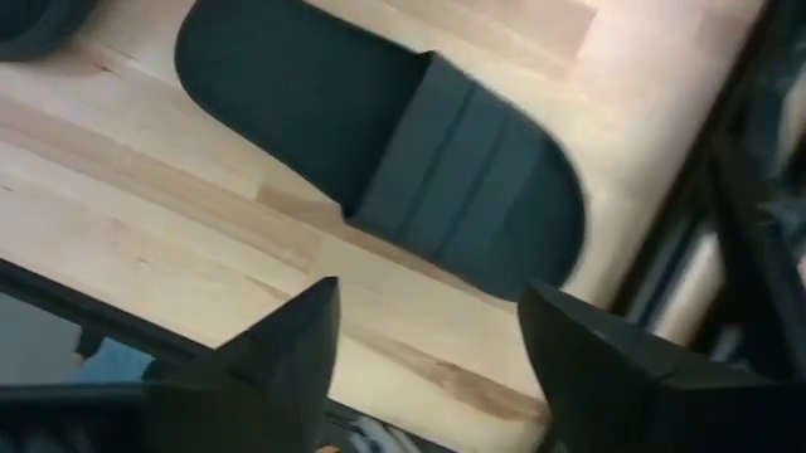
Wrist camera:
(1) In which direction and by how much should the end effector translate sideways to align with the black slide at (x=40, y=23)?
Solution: 19.6 cm to the left, approximately.
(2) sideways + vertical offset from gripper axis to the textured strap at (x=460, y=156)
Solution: The gripper should go 1.5 cm to the right and 2.0 cm up.
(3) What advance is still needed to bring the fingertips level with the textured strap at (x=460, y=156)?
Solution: 8.4 cm ahead.
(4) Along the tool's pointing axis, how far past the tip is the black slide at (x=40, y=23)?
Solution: Roughly 13.5 cm.
